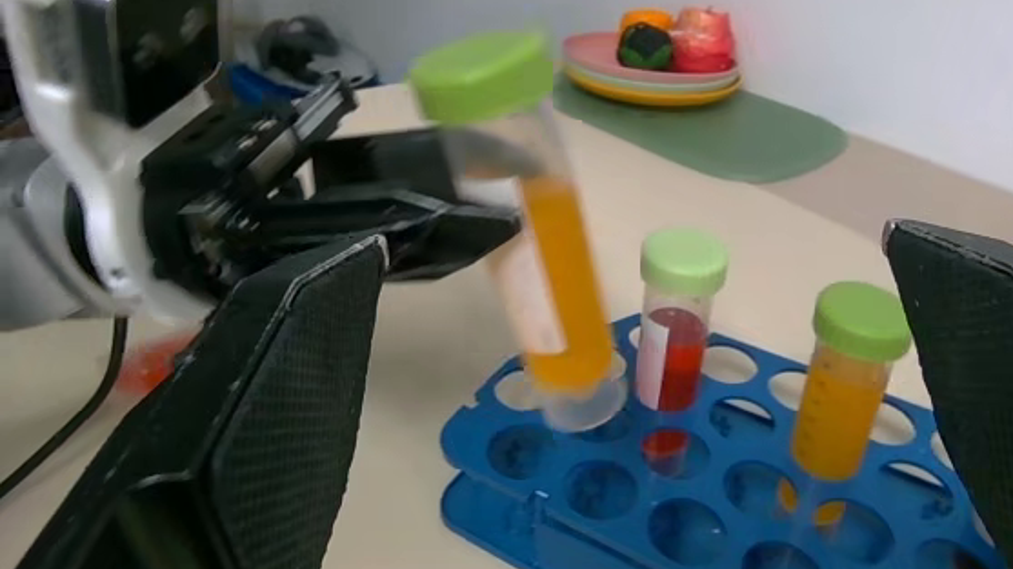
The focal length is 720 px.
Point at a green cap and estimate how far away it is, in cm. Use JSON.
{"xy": [491, 75], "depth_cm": 16.5}
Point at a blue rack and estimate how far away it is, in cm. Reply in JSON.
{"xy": [681, 544], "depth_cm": 25.2}
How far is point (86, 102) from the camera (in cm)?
17.6
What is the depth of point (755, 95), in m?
0.81
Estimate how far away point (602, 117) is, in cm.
73.5
